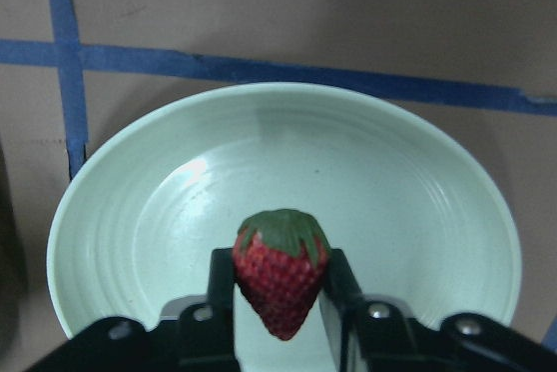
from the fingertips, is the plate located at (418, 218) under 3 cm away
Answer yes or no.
No
